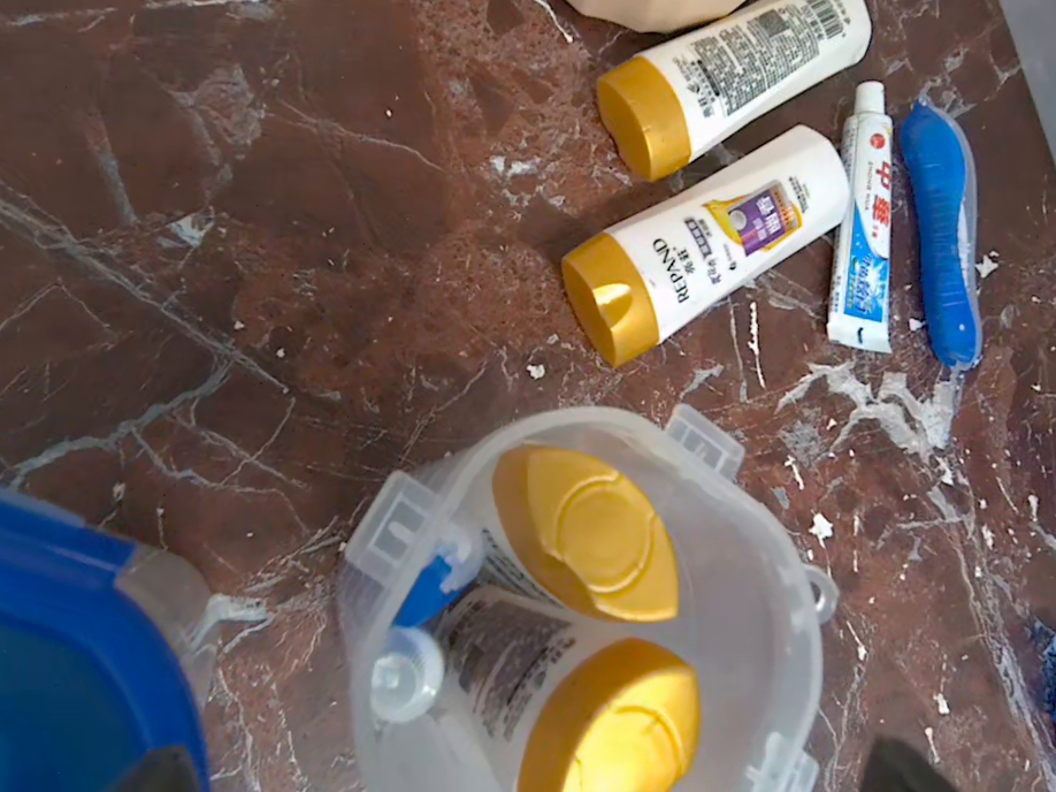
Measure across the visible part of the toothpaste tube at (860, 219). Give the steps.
True size ≈ 10.5 cm
Edge pixels: (858, 346), (863, 83)
Apparent size = √((863 − 858)² + (346 − 83)²) = 263 px
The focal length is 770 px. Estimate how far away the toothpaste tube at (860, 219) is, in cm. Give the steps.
Depth = focal length × true size / apparent size = 770 × 10.5 / 263 = 30.7 cm
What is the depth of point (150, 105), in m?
0.254
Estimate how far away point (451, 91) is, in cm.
28.5
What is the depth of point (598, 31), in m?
0.308
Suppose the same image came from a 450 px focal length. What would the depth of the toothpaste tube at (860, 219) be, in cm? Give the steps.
Depth = focal length × true size / apparent size = 450 × 10.5 / 263 = 18.0 cm
